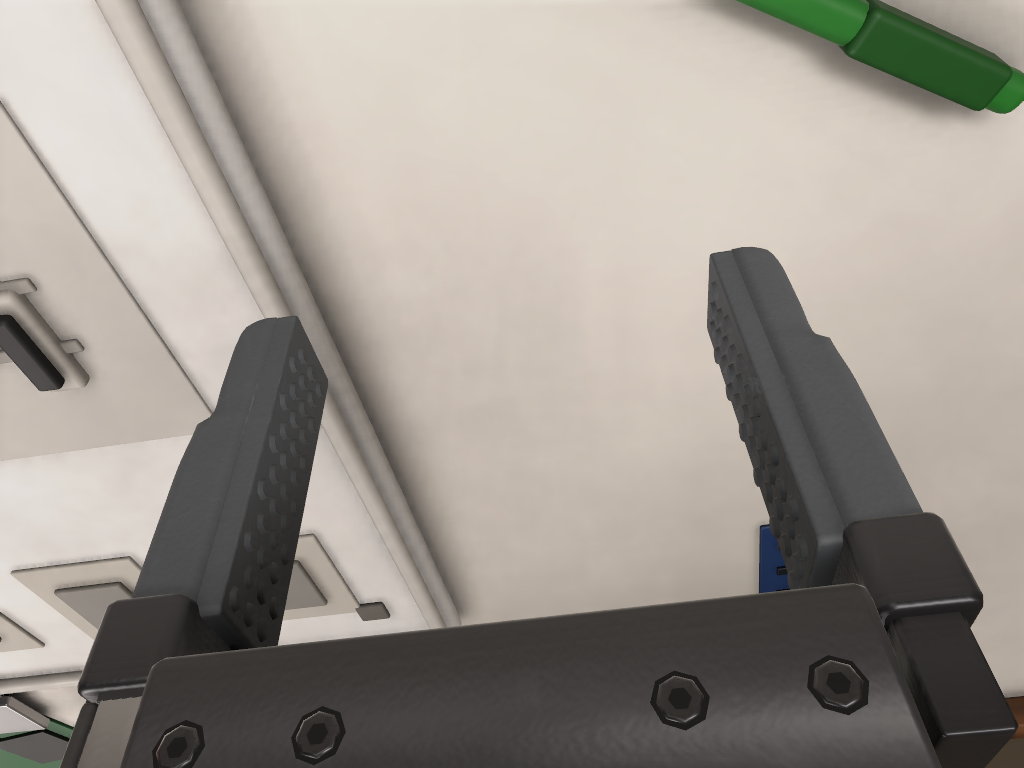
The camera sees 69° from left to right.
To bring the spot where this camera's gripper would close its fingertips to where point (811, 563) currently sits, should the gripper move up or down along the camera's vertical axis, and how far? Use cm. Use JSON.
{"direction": "down", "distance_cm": 3.2}

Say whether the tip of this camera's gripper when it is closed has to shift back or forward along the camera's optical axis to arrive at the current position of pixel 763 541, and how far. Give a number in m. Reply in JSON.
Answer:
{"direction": "forward", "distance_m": 0.309}

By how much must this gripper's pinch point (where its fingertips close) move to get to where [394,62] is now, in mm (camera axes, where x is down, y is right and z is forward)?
(-90, -36, 104)

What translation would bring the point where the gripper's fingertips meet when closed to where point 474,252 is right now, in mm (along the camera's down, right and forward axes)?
(-40, -13, 157)

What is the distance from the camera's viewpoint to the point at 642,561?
0.456 m

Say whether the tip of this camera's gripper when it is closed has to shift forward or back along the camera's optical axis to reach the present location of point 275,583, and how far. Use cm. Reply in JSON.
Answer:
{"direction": "back", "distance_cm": 2.6}

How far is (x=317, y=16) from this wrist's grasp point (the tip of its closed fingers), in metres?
0.148

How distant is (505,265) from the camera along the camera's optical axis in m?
0.292

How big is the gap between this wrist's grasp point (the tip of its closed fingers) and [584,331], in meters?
0.192

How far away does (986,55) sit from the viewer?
0.227 metres

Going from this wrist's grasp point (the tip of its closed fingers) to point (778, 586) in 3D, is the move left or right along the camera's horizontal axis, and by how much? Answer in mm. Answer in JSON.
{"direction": "right", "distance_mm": 172}

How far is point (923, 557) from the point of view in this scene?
0.253 ft

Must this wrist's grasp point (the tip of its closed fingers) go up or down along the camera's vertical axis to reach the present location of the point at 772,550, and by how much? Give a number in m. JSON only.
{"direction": "down", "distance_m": 0.111}

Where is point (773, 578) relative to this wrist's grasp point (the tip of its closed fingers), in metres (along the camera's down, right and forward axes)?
(0.134, 0.166, 0.341)

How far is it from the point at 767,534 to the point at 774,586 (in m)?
0.065

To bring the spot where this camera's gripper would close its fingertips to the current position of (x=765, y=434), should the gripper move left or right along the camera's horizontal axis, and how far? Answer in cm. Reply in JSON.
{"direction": "right", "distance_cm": 3.5}

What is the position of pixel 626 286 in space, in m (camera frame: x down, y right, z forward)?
(-0.039, 0.046, 0.302)

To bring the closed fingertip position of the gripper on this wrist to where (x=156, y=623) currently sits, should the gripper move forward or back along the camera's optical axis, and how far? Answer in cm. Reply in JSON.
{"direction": "back", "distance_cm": 4.5}
